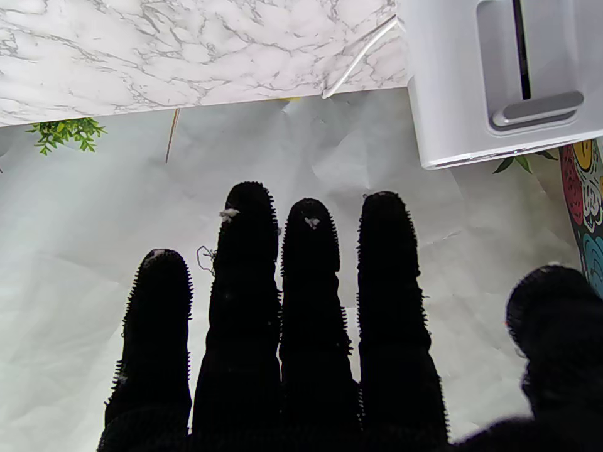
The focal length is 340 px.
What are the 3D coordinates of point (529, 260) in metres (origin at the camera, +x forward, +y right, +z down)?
(0.930, 0.633, 0.095)

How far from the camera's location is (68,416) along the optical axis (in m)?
0.704

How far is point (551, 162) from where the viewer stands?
3.363 ft

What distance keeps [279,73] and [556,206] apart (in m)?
0.987

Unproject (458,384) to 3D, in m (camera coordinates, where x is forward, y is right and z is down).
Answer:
(0.860, 0.404, 0.406)

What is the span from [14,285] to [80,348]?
174 millimetres

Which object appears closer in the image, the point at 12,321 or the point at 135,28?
the point at 135,28

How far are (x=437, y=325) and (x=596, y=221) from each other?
0.682 m

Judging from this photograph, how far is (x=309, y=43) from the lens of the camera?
1.316ft

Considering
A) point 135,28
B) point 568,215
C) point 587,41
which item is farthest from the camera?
point 568,215

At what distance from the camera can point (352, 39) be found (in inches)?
16.19

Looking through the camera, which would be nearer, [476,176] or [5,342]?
[5,342]

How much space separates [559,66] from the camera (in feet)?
0.674

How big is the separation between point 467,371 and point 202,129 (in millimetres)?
892

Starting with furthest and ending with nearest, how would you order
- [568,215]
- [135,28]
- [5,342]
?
[568,215] > [5,342] > [135,28]

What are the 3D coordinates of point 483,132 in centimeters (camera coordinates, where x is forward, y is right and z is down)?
(22.4, 12.1, -6.2)

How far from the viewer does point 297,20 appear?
0.348 m

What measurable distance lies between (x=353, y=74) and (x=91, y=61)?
13.82 inches

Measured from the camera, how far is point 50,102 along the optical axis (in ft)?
1.488

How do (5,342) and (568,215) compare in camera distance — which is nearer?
(5,342)

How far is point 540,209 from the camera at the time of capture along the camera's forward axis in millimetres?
997

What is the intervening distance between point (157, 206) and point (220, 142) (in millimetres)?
208

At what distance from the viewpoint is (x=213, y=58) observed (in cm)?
40.4
